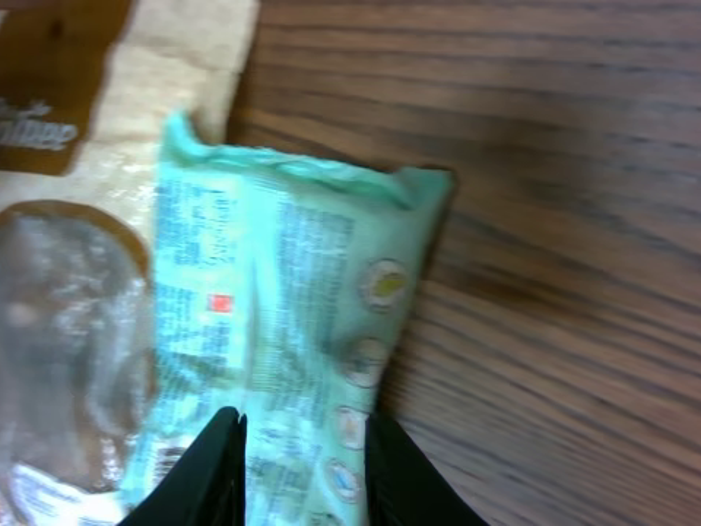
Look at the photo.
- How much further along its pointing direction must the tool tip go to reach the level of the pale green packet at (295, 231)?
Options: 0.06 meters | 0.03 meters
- 0.03 meters
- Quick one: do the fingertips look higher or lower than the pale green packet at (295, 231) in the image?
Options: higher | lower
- lower
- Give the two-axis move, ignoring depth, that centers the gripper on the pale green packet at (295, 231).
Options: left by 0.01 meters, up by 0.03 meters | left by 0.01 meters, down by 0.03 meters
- left by 0.01 meters, up by 0.03 meters
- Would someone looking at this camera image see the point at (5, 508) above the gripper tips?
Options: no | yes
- no
